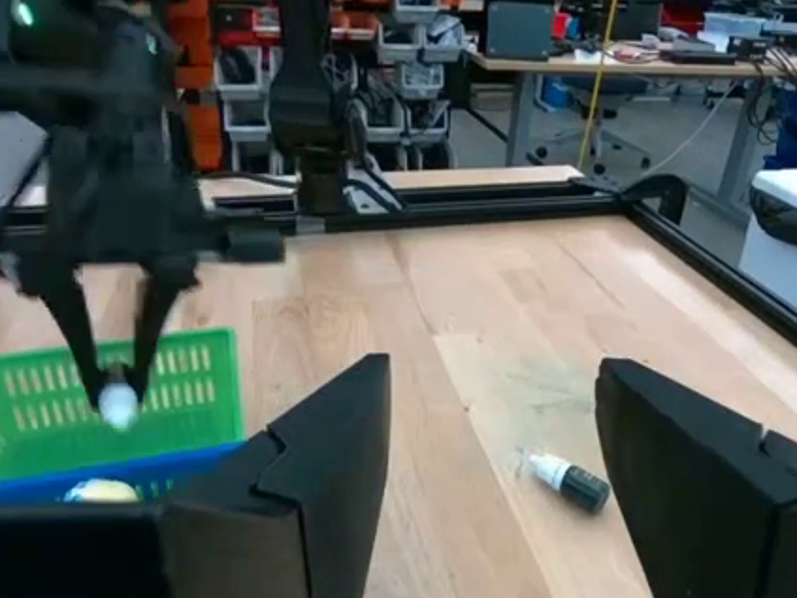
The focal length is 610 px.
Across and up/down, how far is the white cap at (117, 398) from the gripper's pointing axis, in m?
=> Shift 0.176 m to the left and 0.117 m down.
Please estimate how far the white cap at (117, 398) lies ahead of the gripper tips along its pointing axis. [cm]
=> Roughly 17.8 cm ahead of the tips.
